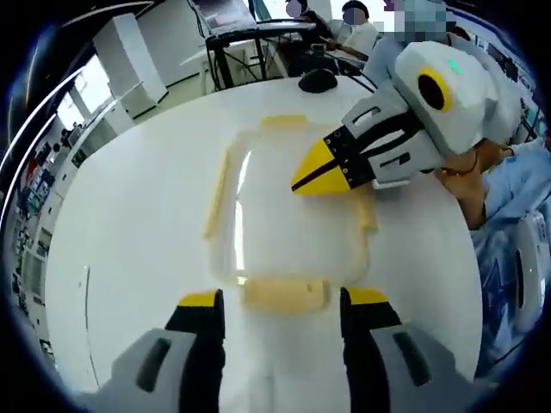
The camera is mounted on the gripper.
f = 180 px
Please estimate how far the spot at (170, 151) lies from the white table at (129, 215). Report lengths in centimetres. 13.0cm
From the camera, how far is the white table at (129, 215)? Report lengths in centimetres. 20.7cm
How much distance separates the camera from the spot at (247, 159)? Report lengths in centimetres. 21.8cm
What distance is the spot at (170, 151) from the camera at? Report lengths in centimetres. 26.5cm
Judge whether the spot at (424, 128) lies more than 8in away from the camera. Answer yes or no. no
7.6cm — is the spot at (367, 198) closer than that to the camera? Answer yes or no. no
